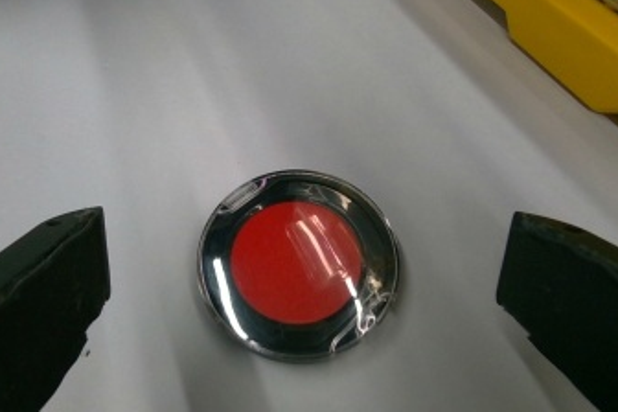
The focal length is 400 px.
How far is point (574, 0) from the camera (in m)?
0.15
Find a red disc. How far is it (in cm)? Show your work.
Position in the image: (297, 251)
Opposite edges: (230, 262), (361, 262)
Size in the image = 361 - 230 = 131 px
True size ≈ 4.0 cm
Depth = focal length · true size / size in the image = 400 · 4.0 / 131 = 12.2 cm
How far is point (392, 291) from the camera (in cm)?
11.8
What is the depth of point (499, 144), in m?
0.15
